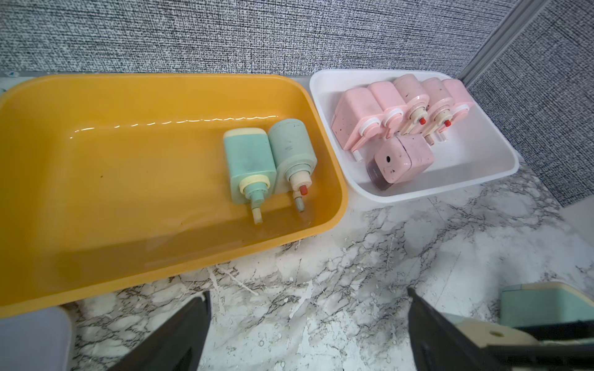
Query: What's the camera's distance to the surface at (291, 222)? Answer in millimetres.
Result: The camera is 293 mm from the surface at (291, 222).
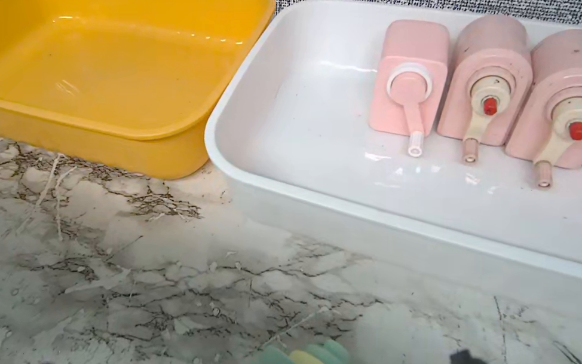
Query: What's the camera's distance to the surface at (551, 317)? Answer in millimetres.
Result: The camera is 283 mm from the surface at (551, 317).
